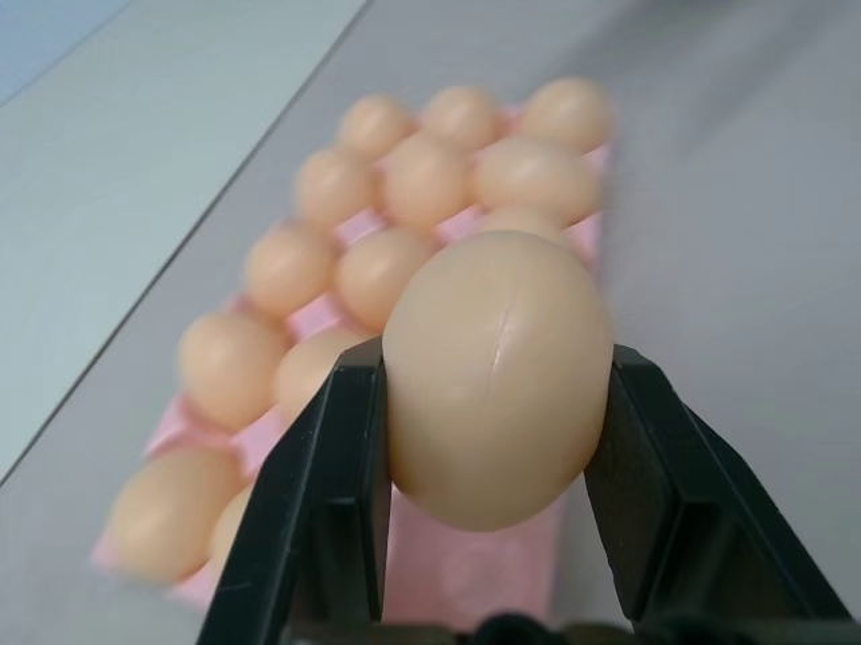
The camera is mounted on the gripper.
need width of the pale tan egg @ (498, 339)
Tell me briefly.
The true width of the pale tan egg @ (498, 339) is 3.3 cm.
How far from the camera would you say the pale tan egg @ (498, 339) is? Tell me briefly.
The distance from the camera to the pale tan egg @ (498, 339) is 7.6 cm.
